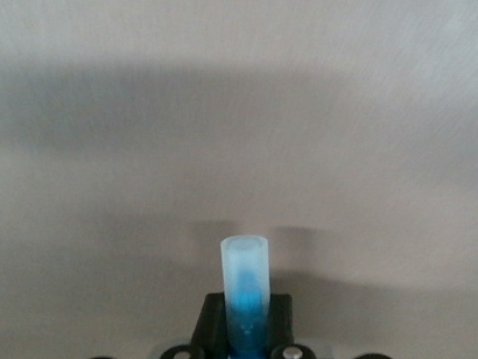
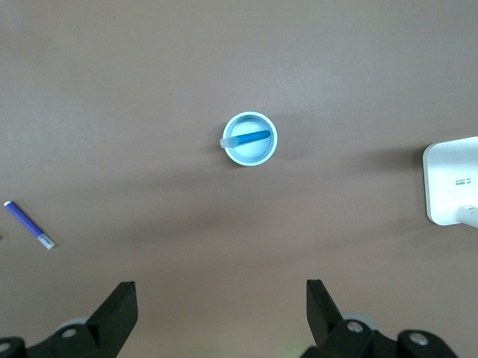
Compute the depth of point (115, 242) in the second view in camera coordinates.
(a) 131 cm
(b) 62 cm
b
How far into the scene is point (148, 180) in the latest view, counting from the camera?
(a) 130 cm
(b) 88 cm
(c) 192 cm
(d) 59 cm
d
